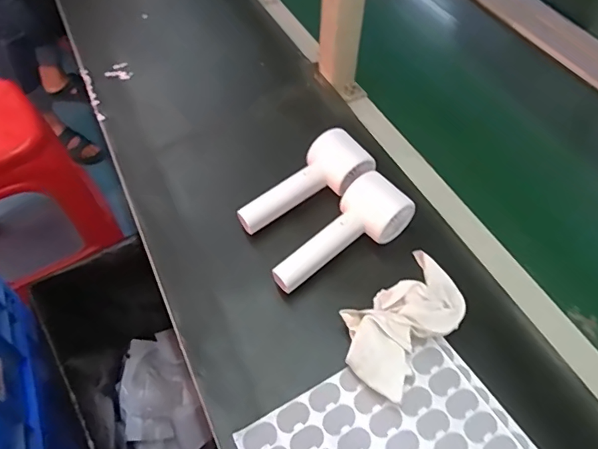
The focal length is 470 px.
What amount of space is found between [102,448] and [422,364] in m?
0.499

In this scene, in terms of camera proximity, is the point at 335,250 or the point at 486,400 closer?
the point at 486,400

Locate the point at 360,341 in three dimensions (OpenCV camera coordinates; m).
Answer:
(0.054, 0.103, 0.416)

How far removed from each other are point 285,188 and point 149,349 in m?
0.727

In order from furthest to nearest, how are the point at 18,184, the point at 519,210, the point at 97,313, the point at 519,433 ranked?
the point at 18,184, the point at 97,313, the point at 519,210, the point at 519,433

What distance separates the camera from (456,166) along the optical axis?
0.784 metres

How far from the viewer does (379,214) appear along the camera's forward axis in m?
0.475

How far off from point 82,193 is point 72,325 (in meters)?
0.374

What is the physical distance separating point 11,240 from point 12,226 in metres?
0.059

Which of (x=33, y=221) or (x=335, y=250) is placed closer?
(x=335, y=250)

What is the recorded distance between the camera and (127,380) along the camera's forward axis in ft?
3.402

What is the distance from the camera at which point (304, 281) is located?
0.474m

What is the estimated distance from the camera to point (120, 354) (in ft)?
3.484

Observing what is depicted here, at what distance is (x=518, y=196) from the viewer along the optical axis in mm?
747

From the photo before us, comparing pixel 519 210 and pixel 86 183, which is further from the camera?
pixel 86 183

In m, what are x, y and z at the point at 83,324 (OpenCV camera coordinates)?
(-0.427, 0.198, 0.938)

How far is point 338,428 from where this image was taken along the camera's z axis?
40.1 cm

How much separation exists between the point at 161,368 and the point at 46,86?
1.239 metres

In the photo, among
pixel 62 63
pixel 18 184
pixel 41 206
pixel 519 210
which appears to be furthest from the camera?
pixel 62 63

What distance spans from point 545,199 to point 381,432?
0.508m

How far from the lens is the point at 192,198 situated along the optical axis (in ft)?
2.023

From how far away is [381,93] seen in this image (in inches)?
35.48

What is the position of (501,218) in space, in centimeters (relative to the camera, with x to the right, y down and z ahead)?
(32.1, -0.9, 74.9)
